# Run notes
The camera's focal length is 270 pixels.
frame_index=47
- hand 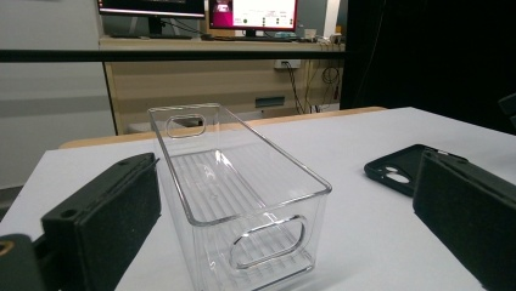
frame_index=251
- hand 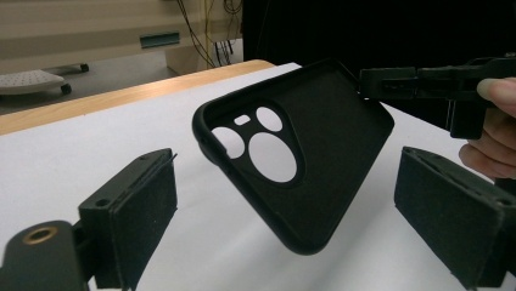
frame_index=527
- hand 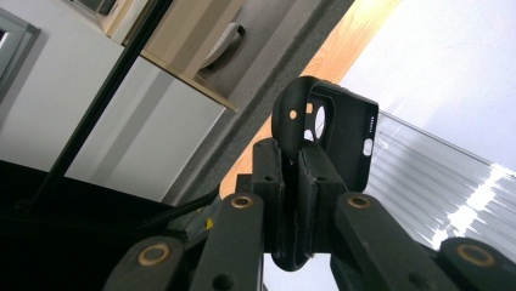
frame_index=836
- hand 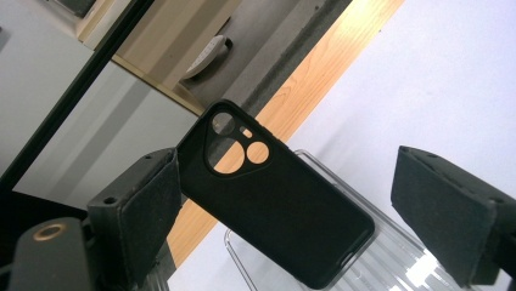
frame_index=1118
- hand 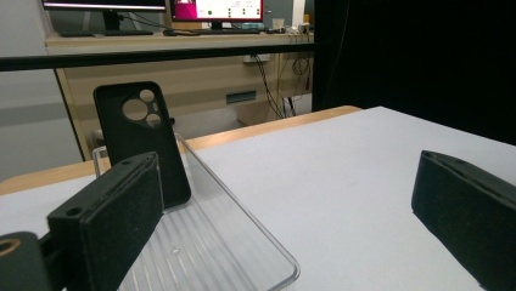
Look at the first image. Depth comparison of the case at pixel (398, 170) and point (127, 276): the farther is the case at pixel (398, 170).
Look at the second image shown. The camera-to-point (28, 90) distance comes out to 142.7 centimetres.
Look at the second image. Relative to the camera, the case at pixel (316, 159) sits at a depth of 14.8 centimetres.
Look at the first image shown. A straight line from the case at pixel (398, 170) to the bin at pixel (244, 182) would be 22.1 centimetres long.
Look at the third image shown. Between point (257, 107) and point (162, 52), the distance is 54.4 centimetres.
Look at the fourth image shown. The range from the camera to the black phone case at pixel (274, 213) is 21.4 centimetres.
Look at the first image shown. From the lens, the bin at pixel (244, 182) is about 32.9 centimetres away.
